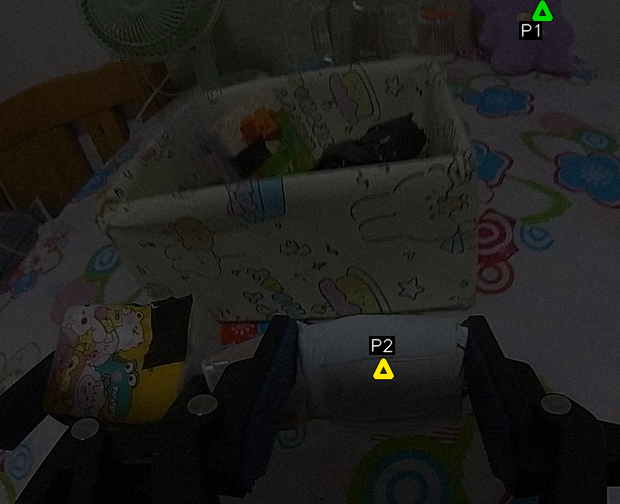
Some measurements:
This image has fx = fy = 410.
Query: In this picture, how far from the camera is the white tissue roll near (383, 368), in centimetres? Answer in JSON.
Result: {"value_cm": 10.2}
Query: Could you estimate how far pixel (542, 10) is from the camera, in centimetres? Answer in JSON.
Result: {"value_cm": 39.7}
